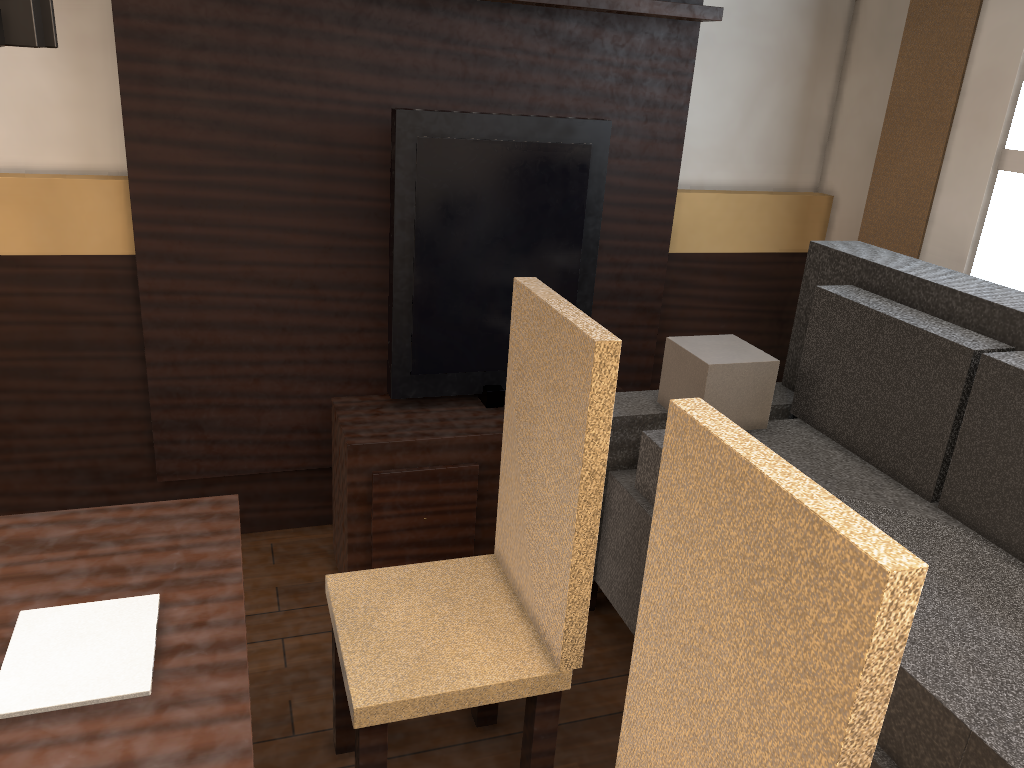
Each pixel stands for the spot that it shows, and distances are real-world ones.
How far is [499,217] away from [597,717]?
56.91 inches

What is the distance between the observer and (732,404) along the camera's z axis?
222.2 centimetres

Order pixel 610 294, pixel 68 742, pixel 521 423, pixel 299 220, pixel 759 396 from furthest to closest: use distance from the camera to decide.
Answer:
pixel 610 294 → pixel 299 220 → pixel 759 396 → pixel 521 423 → pixel 68 742

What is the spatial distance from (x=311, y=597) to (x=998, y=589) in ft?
6.198

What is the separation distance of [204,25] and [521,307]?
131.5 cm

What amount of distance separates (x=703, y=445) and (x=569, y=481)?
48.8cm

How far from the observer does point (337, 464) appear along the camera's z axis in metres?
2.612

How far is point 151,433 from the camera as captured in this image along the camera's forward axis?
269.7 centimetres

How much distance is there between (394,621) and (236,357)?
1.234m

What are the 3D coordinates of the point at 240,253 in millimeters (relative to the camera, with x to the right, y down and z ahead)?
(-833, -400, 2548)

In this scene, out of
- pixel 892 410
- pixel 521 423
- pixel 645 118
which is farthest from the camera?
pixel 645 118

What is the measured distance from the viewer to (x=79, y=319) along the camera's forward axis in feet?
8.212

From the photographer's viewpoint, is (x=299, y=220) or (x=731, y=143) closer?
(x=299, y=220)

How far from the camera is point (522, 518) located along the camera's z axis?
1.832 meters

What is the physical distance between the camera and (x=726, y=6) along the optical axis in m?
2.888

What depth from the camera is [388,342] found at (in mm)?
2599

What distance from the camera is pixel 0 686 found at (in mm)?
1136

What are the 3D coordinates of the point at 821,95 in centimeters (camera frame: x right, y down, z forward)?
(116.7, -108.8, 313.3)

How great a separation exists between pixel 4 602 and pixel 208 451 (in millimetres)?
1445

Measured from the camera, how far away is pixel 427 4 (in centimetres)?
245.9

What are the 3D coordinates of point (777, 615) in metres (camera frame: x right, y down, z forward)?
(0.311, 0.271, 0.974)

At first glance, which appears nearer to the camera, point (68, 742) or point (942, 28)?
point (68, 742)
